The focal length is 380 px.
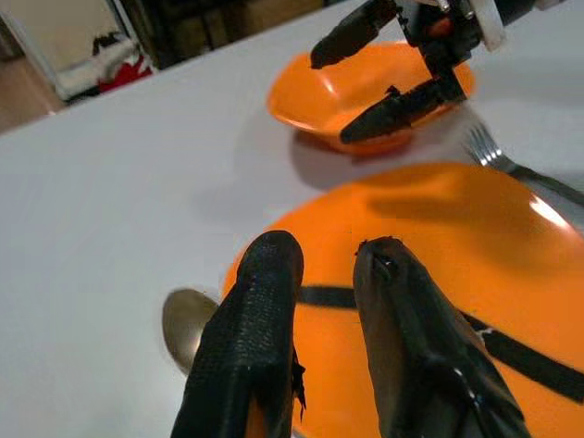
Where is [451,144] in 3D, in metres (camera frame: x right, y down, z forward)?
(0.146, -0.068, 0.344)

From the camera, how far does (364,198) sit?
11.88 inches

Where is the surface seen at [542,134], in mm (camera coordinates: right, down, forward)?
(223, -75, 332)

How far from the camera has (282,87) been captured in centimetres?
38.5

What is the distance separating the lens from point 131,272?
29.8 centimetres

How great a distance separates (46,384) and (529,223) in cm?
33.0

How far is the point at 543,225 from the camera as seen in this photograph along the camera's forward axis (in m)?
0.252

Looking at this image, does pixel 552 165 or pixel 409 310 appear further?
pixel 552 165

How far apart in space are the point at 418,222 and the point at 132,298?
21.6 centimetres

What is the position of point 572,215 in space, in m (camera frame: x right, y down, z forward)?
(0.200, -0.003, 0.267)

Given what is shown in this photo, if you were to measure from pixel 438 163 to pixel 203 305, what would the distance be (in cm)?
21.4

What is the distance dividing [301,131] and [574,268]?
0.269 m

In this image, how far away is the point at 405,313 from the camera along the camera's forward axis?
0.218 feet

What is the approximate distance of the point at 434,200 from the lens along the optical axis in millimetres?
288

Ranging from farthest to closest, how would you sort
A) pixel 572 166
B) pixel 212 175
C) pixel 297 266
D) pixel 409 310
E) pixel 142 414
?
pixel 212 175 → pixel 572 166 → pixel 142 414 → pixel 297 266 → pixel 409 310

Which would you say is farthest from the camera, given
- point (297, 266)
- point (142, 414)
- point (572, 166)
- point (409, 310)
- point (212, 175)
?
point (212, 175)

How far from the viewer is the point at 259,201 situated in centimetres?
33.7

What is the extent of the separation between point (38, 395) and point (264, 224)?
18.6 cm

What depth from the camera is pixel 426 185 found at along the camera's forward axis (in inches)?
11.76

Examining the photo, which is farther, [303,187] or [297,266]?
[303,187]

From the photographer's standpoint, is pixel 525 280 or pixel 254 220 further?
pixel 254 220

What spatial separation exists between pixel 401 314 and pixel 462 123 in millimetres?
346

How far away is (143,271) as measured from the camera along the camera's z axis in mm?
296
